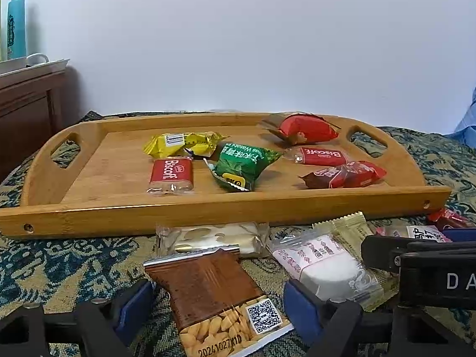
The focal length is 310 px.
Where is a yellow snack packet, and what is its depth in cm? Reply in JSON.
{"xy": [167, 144], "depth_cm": 29.3}
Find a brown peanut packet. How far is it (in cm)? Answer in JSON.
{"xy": [225, 318], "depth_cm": 13.2}
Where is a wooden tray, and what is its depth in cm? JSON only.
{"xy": [102, 209], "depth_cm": 19.1}
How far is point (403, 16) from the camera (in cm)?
49.8
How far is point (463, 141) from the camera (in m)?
0.582
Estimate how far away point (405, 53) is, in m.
0.542
